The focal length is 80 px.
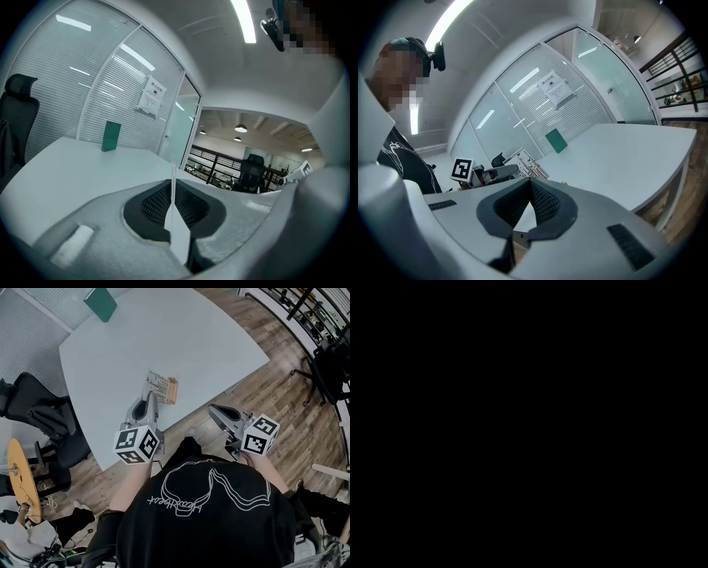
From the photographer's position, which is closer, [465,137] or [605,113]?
[605,113]

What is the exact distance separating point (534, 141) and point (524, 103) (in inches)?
23.61

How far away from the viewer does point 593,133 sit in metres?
0.705

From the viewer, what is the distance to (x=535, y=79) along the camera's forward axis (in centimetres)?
111.9

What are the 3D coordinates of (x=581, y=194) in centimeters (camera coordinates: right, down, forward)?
(4.8, 5.6, 6.4)

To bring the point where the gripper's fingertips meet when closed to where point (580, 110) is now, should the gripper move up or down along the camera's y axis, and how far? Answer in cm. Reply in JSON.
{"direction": "up", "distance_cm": 42.9}

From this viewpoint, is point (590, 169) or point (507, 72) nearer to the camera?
point (590, 169)

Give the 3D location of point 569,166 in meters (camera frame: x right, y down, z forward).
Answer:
(0.247, 0.182, 0.496)

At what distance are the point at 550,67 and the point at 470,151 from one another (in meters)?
2.506

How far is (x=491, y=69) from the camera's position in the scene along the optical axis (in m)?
1.367

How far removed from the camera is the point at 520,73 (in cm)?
118.5

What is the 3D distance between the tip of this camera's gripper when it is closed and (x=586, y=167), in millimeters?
400

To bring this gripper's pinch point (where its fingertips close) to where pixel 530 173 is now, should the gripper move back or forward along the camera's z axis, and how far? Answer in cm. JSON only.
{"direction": "forward", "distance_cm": 15.5}

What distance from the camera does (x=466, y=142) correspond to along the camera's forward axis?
1878mm

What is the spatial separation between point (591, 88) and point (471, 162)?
1408 millimetres

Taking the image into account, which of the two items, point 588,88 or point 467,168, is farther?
point 588,88

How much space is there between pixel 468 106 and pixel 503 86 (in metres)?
1.168

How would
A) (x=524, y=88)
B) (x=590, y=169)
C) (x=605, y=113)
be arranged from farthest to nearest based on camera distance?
(x=524, y=88)
(x=605, y=113)
(x=590, y=169)

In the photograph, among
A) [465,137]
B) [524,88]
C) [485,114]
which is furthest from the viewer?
[465,137]

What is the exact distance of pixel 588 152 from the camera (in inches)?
18.95

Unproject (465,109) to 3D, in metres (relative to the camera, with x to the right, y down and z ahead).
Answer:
(-1.743, -0.746, 1.759)

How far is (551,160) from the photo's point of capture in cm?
82.7

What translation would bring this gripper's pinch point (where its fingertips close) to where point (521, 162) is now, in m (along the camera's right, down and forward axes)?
(-0.028, 0.032, 0.169)

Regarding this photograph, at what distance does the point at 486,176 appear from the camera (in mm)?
199

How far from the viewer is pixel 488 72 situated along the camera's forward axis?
139.8 centimetres

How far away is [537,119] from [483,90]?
129.4 cm

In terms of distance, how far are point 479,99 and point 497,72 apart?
0.688 m
